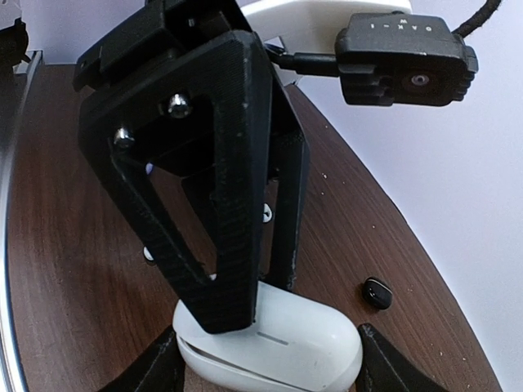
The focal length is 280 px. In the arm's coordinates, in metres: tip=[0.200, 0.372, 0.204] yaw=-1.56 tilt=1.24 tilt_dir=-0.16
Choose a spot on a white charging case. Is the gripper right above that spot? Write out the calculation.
White charging case: at (278, 347)
Going straight down, the gripper lands at: (269, 342)
Gap right in the picture ≈ -0.005 m (measured in the arm's xy plane; from this camera angle, the point appears right of the landing spot)
Gap up in the picture ≈ -0.006 m
Picture right, in the arm's axes = (cos(yaw), sin(yaw)) = (cos(-1.56), sin(-1.56)) = (0.011, -1.000)
Picture up, in the arm's axes = (-sin(yaw), cos(yaw)) = (1.000, 0.011)
Move = gap right * picture right + gap up * picture up = -0.005 * (0.011, -1.000) + (-0.006) * (1.000, 0.011) = (-0.006, 0.005) m
Target = tip + move = (0.200, 0.372) + (-0.006, 0.005) = (0.194, 0.377) m
Distance to move = sqrt((-0.006)^2 + 0.005^2) = 0.008 m
Lined up (within 0.02 m)? 0.008 < 0.02, so yes
